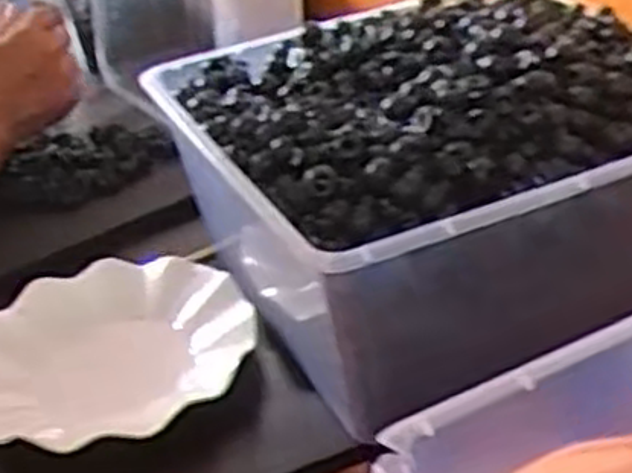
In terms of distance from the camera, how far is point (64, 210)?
82.1cm

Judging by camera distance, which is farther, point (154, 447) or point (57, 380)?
point (57, 380)

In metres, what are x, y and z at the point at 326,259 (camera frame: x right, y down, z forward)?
(0.005, 0.011, 0.498)

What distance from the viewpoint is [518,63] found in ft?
1.967

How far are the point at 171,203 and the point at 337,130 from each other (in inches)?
9.82

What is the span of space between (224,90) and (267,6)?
0.255 m

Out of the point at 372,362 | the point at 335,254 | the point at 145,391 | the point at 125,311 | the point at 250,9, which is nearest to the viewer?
the point at 335,254

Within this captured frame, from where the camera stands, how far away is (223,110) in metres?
0.634

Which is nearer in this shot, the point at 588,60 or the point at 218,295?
the point at 588,60

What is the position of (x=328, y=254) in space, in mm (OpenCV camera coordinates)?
(6, 9, 497)

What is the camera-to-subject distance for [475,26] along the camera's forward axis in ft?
2.158

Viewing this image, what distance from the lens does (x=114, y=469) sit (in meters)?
0.587

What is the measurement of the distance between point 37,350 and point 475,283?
0.296 m

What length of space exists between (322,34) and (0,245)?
0.931 ft

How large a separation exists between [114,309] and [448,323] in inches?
9.96

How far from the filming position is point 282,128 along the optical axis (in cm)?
58.9

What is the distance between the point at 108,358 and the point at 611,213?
1.058 feet

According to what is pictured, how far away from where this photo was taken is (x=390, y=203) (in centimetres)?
53.9

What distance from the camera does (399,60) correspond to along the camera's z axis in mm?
665

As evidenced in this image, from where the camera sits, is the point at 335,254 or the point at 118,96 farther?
the point at 118,96

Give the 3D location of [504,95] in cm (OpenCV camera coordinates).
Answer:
(10.3, -7.7, 58.0)

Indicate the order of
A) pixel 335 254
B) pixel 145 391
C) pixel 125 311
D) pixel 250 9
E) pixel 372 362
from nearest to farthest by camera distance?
pixel 335 254 < pixel 372 362 < pixel 145 391 < pixel 125 311 < pixel 250 9

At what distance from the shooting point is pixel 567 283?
0.566 m
